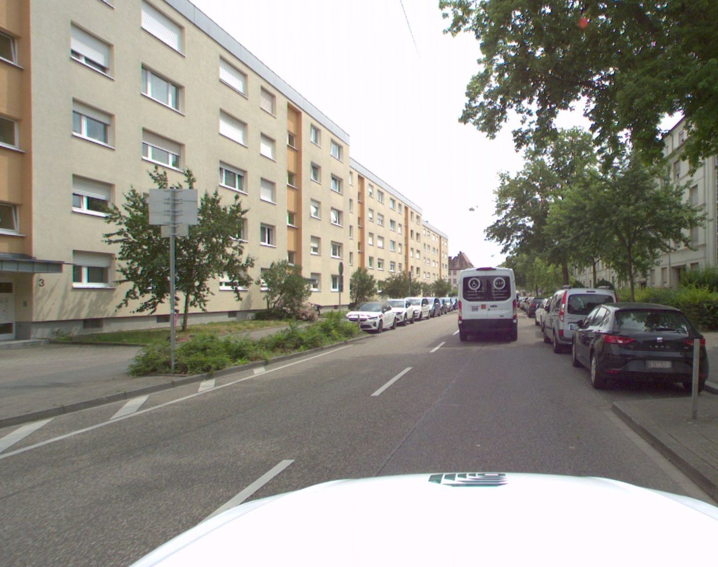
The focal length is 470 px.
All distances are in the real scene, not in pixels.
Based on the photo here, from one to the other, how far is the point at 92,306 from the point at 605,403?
19.6m

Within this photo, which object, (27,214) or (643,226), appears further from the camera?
(643,226)

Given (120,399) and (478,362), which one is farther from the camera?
(478,362)

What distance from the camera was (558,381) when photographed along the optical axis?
24.9ft

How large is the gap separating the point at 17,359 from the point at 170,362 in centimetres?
560

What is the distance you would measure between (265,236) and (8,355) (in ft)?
58.2

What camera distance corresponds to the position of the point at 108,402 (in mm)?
8684

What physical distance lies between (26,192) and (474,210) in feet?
96.8

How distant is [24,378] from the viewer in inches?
428

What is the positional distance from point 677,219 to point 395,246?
4698 cm

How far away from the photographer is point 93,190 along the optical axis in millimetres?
20946

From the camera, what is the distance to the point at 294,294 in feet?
96.6

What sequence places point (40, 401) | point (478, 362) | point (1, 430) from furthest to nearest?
1. point (478, 362)
2. point (40, 401)
3. point (1, 430)

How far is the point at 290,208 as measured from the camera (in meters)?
34.9

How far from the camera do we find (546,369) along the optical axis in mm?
8959

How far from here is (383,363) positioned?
36.2 feet

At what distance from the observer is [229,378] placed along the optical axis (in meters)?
10.4

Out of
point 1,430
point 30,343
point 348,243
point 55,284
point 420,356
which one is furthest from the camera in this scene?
point 348,243

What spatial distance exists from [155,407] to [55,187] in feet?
47.8

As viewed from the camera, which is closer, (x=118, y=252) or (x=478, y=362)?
(x=478, y=362)

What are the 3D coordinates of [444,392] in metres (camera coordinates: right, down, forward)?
(1.37, 1.66, 7.13)

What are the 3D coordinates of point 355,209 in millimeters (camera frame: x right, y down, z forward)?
(239, -7766, 51662)

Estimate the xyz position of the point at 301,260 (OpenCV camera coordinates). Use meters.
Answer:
(-3.61, -1.59, 35.53)
